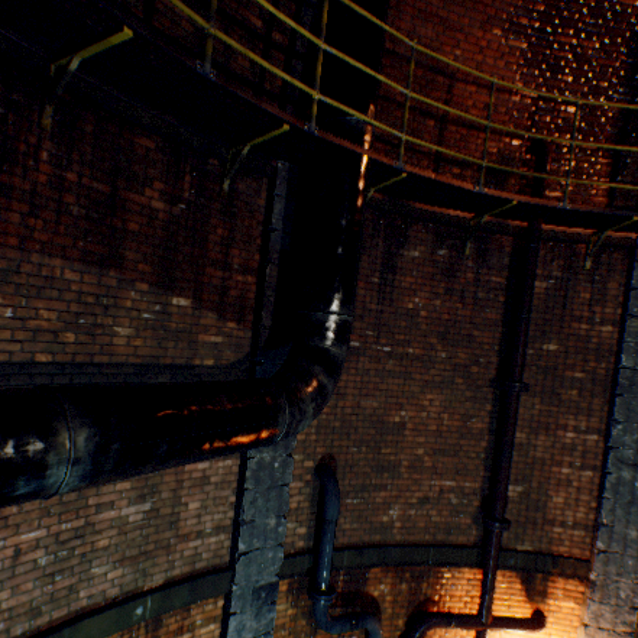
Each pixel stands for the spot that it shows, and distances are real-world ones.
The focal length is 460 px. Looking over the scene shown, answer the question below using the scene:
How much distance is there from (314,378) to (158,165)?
2.62 m

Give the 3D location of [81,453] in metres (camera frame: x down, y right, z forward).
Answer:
(0.73, -1.29, 2.40)

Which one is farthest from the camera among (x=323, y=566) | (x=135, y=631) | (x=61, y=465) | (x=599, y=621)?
(x=599, y=621)

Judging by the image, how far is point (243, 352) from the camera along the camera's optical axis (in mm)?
5473

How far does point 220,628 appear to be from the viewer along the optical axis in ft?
17.7

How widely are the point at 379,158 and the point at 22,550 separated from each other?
5034mm

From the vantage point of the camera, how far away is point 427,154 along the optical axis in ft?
22.1

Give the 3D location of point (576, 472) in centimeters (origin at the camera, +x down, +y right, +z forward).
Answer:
(236, 390, 709)

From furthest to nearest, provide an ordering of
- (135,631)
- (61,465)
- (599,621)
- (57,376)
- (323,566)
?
1. (599,621)
2. (323,566)
3. (135,631)
4. (57,376)
5. (61,465)

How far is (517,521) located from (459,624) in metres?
1.73

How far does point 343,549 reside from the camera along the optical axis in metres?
6.30

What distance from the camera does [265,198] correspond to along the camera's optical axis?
5.59 meters

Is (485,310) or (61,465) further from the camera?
(485,310)

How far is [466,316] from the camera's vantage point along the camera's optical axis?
7000 millimetres

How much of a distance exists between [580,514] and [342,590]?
12.5 feet

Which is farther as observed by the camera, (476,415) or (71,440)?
(476,415)

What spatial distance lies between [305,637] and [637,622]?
499cm

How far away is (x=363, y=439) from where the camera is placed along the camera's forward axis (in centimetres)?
648

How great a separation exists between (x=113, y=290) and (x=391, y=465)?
4.49 meters

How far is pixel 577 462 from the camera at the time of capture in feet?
23.3

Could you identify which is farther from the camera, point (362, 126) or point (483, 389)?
point (483, 389)

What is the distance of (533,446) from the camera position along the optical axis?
711 centimetres

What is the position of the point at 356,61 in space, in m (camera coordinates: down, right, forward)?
(-2.59, 0.37, 4.91)
